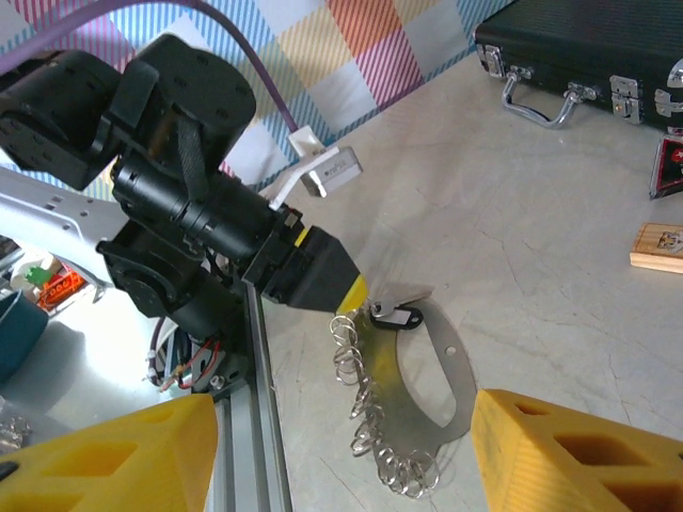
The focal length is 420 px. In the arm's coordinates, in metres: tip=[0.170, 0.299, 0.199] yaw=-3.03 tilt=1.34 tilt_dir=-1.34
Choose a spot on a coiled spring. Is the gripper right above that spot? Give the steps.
Coiled spring: at (411, 475)
Spot straight below the gripper: below the image
Error right in the image ≈ -0.046 m
Error up in the image ≈ 0.063 m
Image right, in the arm's axes = (cos(yaw), sin(yaw)) = (cos(-3.03), sin(-3.03)) = (-0.994, -0.111)
Image up, in the arm's axes = (-sin(yaw), cos(yaw)) = (0.111, -0.994)
Move = error right · image right + error up · image up = -0.046 · (-0.994, -0.111) + 0.063 · (0.111, -0.994) = (0.053, -0.058) m
Goal = tip + move = (0.170, 0.299) + (0.053, -0.058) = (0.223, 0.241) m
Distance to move = √(0.053² + (-0.058)²) = 0.079 m
Lined up (within 0.02 m)? 0.079 ≥ 0.02, so no
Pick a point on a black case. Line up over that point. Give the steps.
Black case: at (584, 43)
Spot straight below the gripper: below the image
Error right in the image ≈ 0.189 m
Error up in the image ≈ 0.356 m
Image right, in the arm's axes = (cos(yaw), sin(yaw)) = (cos(-3.03), sin(-3.03)) = (-0.994, -0.111)
Image up, in the arm's axes = (-sin(yaw), cos(yaw)) = (0.111, -0.994)
Move = error right · image right + error up · image up = 0.189 · (-0.994, -0.111) + 0.356 · (0.111, -0.994) = (-0.148, -0.375) m
Goal = tip + move = (0.170, 0.299) + (-0.148, -0.375) = (0.022, -0.076) m
Distance to move = √((-0.148)² + (-0.375)²) = 0.403 m
Lined up to begin with (within 0.02 m)? 0.403 ≥ 0.02, so no
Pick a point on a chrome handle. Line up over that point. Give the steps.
Chrome handle: at (577, 93)
Spot straight below the gripper: below the image
Error right in the image ≈ 0.176 m
Error up in the image ≈ 0.351 m
Image right, in the arm's axes = (cos(yaw), sin(yaw)) = (cos(-3.03), sin(-3.03)) = (-0.994, -0.111)
Image up, in the arm's axes = (-sin(yaw), cos(yaw)) = (0.111, -0.994)
Move = error right · image right + error up · image up = 0.176 · (-0.994, -0.111) + 0.351 · (0.111, -0.994) = (-0.136, -0.368) m
Goal = tip + move = (0.170, 0.299) + (-0.136, -0.368) = (0.034, -0.069) m
Distance to move = √((-0.136)² + (-0.368)²) = 0.392 m
Lined up to begin with (within 0.02 m)? 0.392 ≥ 0.02, so no
